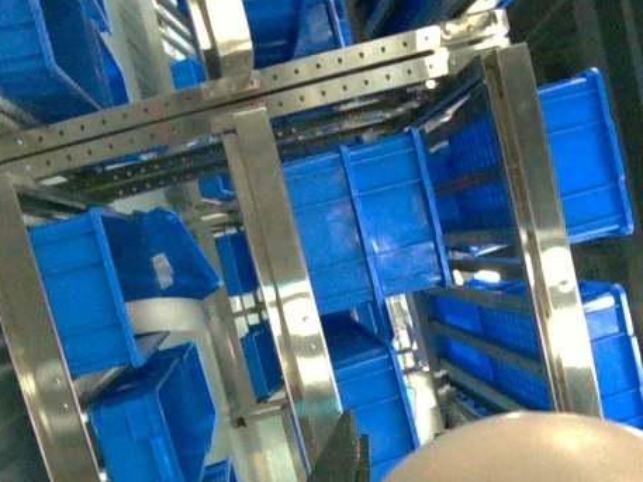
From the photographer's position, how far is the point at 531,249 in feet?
4.110

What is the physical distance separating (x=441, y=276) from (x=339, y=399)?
1.144 feet

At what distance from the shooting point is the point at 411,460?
0.074 meters

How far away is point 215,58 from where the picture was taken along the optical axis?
1249 mm

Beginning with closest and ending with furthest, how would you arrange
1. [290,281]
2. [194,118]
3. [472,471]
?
[472,471] < [290,281] < [194,118]

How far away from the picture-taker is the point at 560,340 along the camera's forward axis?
3.956 ft

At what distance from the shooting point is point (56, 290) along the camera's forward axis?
1238 mm

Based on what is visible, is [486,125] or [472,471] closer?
[472,471]

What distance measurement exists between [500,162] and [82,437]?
1089mm

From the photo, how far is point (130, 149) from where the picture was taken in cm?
135.1

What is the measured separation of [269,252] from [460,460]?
3.666 feet

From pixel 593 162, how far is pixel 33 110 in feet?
4.294

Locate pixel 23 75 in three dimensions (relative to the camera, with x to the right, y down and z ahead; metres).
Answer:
(-0.638, -0.354, 1.259)

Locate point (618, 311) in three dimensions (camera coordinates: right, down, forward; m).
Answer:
(0.634, 0.149, 1.169)

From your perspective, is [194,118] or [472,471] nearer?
[472,471]

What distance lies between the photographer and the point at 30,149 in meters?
1.335

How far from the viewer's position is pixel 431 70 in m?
1.337

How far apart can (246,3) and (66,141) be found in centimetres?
51.9

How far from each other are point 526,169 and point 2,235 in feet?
3.701

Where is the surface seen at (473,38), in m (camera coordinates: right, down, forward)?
(0.349, -0.464, 1.322)

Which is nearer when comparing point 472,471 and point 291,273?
point 472,471

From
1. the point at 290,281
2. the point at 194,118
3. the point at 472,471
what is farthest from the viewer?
the point at 194,118

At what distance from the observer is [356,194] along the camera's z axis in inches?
48.95
